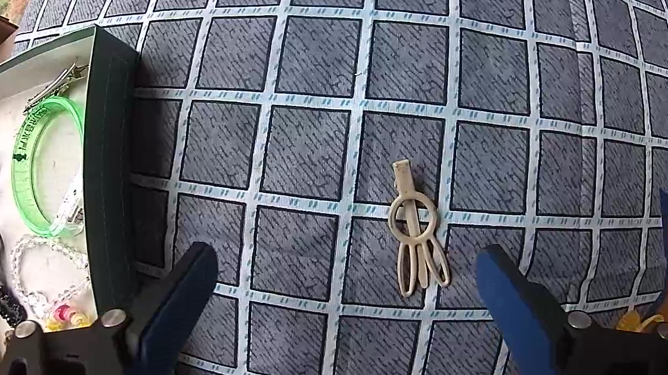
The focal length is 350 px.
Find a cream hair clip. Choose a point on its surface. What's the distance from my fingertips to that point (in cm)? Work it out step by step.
Where the fingertips would meet: pixel (344, 241), depth ≈ 13.1 cm
Cream hair clip: pixel (416, 230), depth ≈ 13.5 cm
Ahead = object depth - fingertip depth = 13.5 - 13.1 = 0.4 cm
Right of the fingertips ≈ 2.9 cm
Down from the fingertips ≈ -0.3 cm
Straight-line distance = √(ahead² + right² + down²) = √(0.4² + 2.9² + (-0.3)²) = 2.9 cm
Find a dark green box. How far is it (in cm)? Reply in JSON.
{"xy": [107, 171], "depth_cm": 12.9}
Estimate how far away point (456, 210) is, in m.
0.14
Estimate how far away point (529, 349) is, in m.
0.07
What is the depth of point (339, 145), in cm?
14.3
